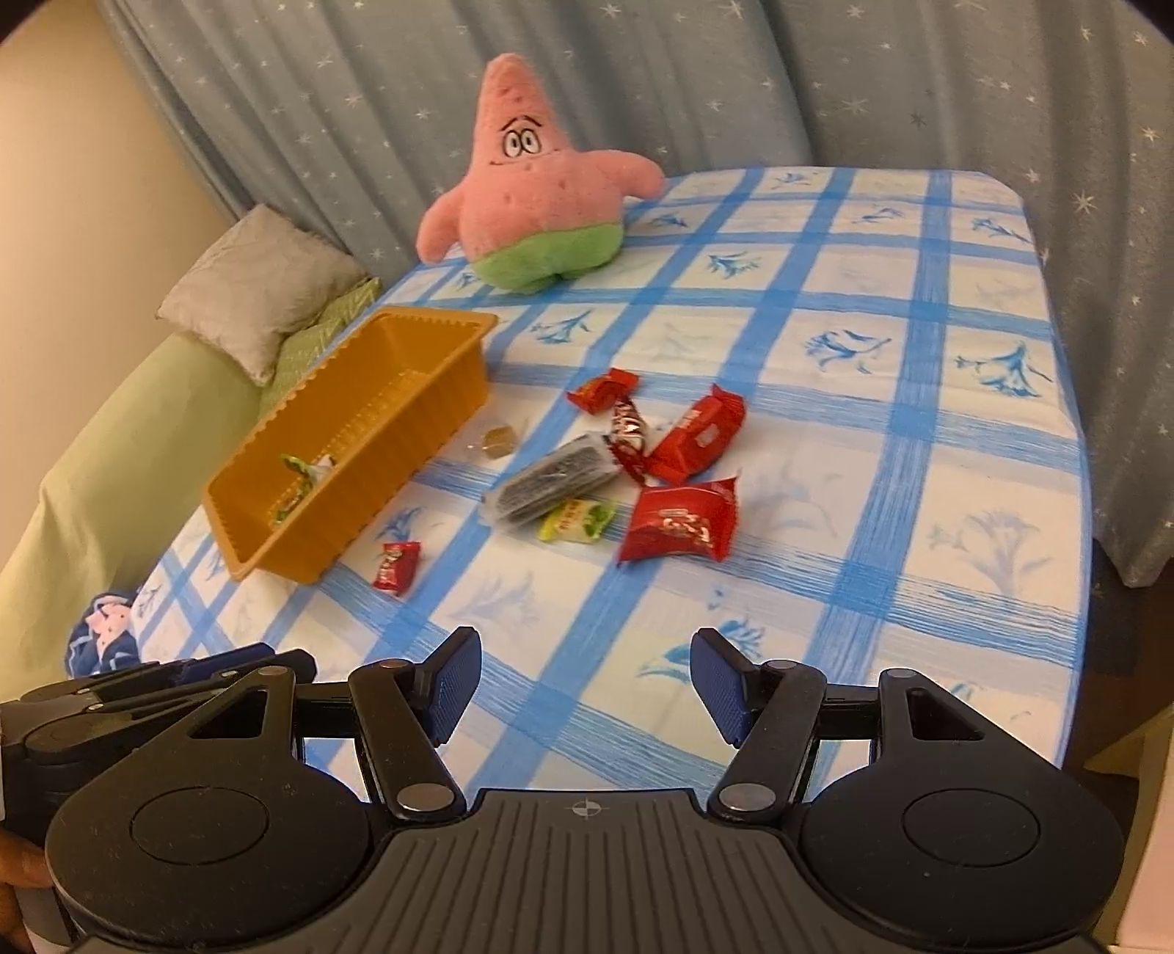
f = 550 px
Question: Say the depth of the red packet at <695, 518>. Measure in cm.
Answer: 25.4 cm

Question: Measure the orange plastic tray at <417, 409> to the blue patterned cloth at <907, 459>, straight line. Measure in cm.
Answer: 32.2 cm

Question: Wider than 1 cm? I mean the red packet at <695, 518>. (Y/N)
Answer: Y

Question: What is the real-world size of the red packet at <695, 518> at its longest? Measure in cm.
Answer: 5.2 cm

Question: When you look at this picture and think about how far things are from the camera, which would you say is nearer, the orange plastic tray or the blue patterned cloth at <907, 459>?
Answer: The blue patterned cloth

